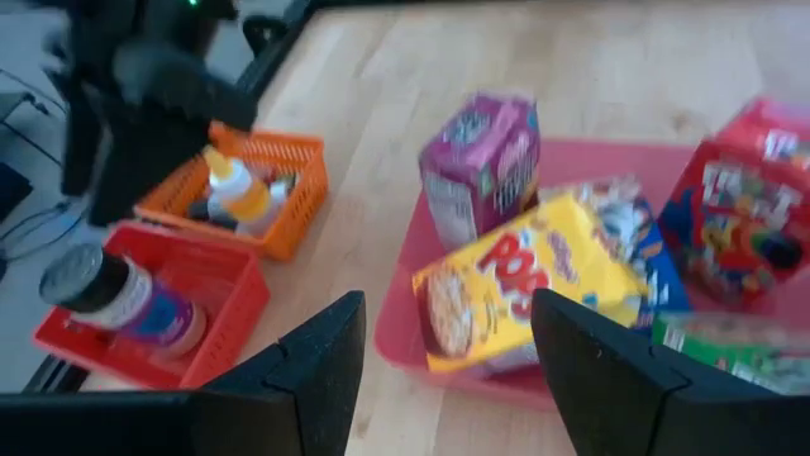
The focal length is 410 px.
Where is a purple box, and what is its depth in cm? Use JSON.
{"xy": [479, 165], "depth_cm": 22.7}
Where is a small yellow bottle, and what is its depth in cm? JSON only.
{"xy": [234, 191], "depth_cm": 30.3}
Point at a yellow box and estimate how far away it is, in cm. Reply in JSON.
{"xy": [514, 298], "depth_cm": 23.6}
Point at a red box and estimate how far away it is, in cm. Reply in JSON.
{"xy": [742, 202], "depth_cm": 21.7}
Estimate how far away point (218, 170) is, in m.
0.29
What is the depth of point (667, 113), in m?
0.38
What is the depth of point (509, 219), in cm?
27.6
